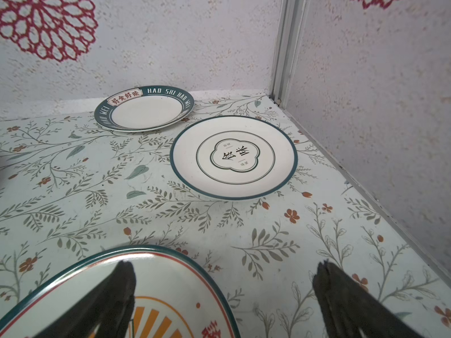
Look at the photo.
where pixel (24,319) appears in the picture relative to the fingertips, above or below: below
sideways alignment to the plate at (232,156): 0.007 m right
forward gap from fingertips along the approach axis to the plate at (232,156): 0.198 m
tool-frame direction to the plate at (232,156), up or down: down
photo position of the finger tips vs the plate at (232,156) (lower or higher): lower
